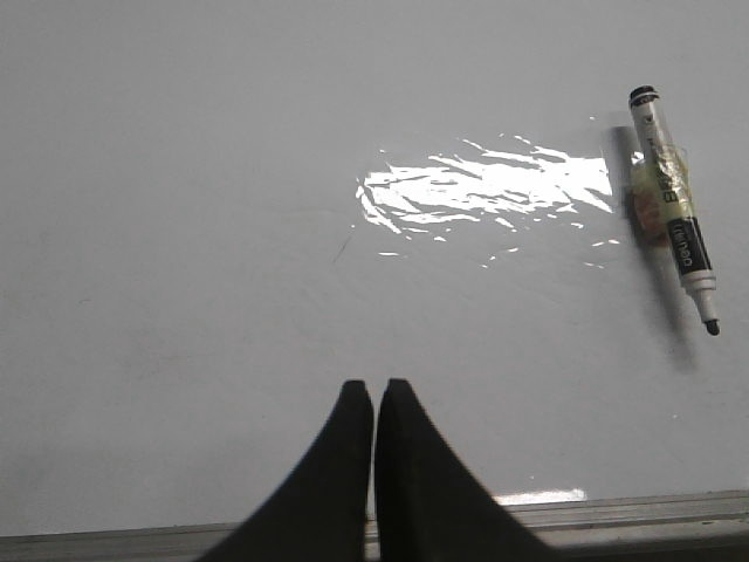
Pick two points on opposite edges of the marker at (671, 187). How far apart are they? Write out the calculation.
True span ~ 13.4 cm
Opposite edges: (643, 85), (712, 334)
Span in pixels = sqrt((712 - 643)**2 + (334 - 85)**2) = 258 px
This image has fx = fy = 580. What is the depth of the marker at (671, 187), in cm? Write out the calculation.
Depth = focal length * true span / span in pixels = 580 * 13.4 / 258 = 30.1 cm
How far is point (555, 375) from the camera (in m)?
0.277
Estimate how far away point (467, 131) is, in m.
0.325
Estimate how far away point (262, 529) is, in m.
0.066
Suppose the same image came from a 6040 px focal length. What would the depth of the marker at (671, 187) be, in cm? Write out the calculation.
Depth = focal length * true span / span in pixels = 6040 * 13.4 / 258 = 313.7 cm
